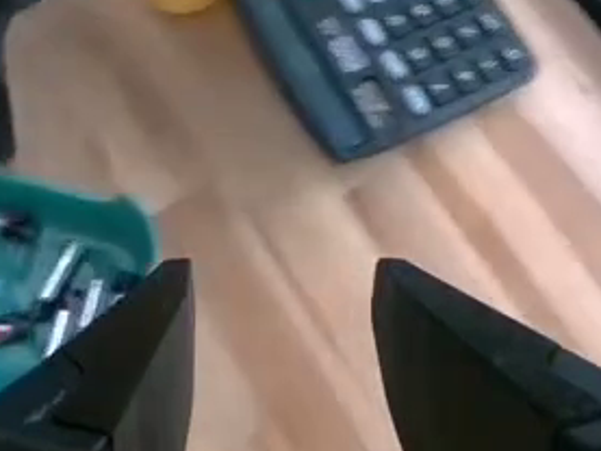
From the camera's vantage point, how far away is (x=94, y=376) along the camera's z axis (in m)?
0.067

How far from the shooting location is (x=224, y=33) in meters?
0.389

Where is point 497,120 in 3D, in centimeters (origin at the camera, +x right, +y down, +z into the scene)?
(10.8, -5.9, 39.8)

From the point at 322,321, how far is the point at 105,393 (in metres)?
0.300

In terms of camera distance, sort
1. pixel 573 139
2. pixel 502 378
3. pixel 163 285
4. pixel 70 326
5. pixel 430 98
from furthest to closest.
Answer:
pixel 573 139
pixel 430 98
pixel 70 326
pixel 163 285
pixel 502 378

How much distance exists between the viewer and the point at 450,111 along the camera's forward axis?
0.369 m

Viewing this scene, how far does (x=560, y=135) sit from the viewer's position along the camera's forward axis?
0.401 meters

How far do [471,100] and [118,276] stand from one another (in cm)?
20.4

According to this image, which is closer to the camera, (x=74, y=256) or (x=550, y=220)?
(x=74, y=256)

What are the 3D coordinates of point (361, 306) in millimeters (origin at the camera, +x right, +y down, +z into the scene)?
(29, 40, 366)

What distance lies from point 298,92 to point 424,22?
0.085m

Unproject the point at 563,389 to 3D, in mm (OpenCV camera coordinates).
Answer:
(24, 15, 69)

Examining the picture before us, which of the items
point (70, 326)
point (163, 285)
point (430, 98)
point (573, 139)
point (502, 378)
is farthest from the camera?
point (573, 139)

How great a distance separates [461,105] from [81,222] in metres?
0.204

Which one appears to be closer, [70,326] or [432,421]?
[432,421]

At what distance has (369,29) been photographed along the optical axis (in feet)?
1.215

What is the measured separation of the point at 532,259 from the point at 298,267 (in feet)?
0.403

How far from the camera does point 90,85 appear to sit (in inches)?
14.65

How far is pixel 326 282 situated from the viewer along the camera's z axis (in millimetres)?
367

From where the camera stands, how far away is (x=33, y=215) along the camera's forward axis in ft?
1.130

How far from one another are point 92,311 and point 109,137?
0.093m

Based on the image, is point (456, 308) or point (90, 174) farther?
point (90, 174)

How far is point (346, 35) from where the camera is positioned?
14.43 inches
